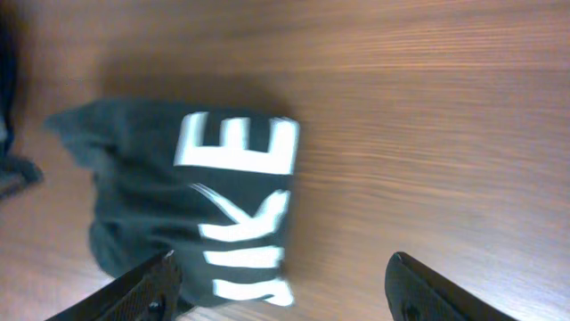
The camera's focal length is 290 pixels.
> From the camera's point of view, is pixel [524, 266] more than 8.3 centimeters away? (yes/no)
yes
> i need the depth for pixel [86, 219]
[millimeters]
367 millimeters
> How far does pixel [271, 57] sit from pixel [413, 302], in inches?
9.3 inches
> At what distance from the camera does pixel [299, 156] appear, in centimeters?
26.3 centimeters
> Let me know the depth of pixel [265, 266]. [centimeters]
20.8 centimeters
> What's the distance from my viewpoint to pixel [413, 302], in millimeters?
79 millimeters
